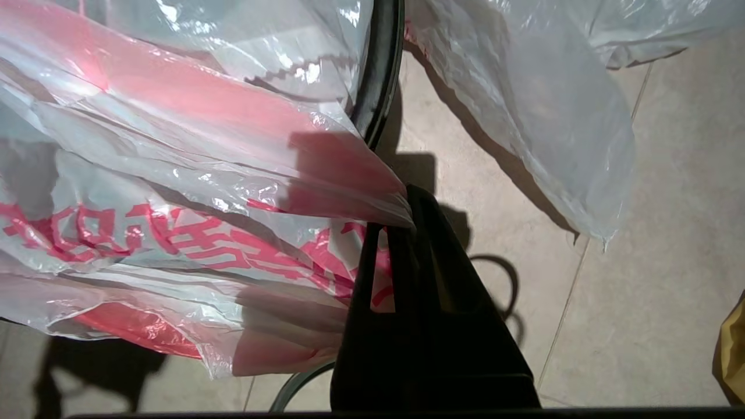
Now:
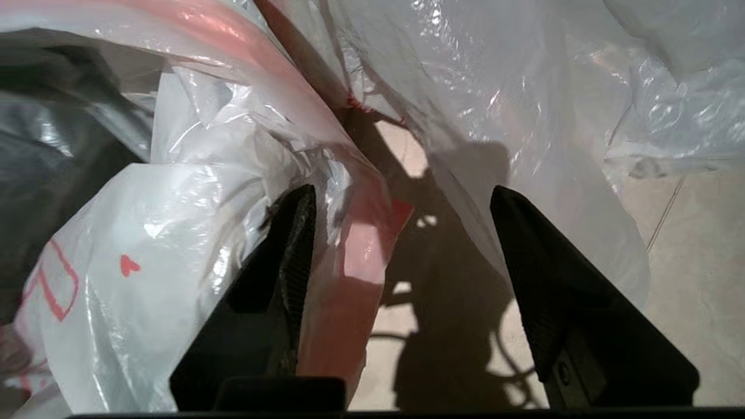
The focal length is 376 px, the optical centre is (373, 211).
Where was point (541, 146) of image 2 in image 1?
[547, 14]
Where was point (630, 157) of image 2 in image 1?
[607, 46]
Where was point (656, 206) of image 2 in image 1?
[631, 93]
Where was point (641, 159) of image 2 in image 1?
[616, 47]
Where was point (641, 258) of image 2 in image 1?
[628, 122]
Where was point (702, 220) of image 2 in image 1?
[669, 100]
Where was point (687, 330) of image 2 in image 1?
[666, 196]
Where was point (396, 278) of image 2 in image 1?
hidden
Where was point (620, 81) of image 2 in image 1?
out of view
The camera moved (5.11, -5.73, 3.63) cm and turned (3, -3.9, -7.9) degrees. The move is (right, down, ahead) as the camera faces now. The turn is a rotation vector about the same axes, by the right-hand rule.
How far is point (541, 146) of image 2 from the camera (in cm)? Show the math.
Match in image 1: (547, 14)
Lens distortion: small
With the camera's turn undone = (547, 14) rotated by (-3, 3.9, 7.9) degrees = (599, 59)
Disparity in y = 59 - 146 = -87 px
Pixels from centre = 59 - 211 = -152 px
Depth = (focal length * move down - pixels from centre * move ahead) / disparity = (376 * (-5.73) - (-152) * 3.63) / (-87) = (-2154.48 - (-551.76)) / (-87) = -1602.72 / (-87) = 18.4 cm
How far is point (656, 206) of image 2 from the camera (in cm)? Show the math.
Match in image 1: (631, 93)
Lens distortion: small
With the camera's turn undone = (631, 93) rotated by (-3, 3.9, 7.9) degrees = (680, 148)
Disparity in y = 148 - 206 = -58 px
Pixels from centre = 148 - 211 = -63 px
Depth = (focal length * move down - pixels from centre * move ahead) / disparity = (376 * (-5.73) - (-63) * 3.63) / (-58) = (-2154.48 - (-228.69)) / (-58) = -1925.79 / (-58) = 33.2 cm
